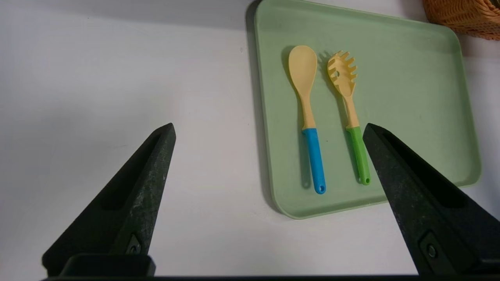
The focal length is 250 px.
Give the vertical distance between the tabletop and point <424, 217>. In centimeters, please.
20.9

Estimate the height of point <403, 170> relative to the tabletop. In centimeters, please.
20.0

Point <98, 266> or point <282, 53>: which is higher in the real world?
point <98, 266>

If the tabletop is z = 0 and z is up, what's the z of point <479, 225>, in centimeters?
22.1

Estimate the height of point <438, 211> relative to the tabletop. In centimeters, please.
21.4

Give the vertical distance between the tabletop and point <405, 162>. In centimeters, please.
19.9

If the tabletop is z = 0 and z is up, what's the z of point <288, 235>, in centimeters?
0.0

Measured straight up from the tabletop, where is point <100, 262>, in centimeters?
19.7

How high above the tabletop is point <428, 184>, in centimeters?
20.7

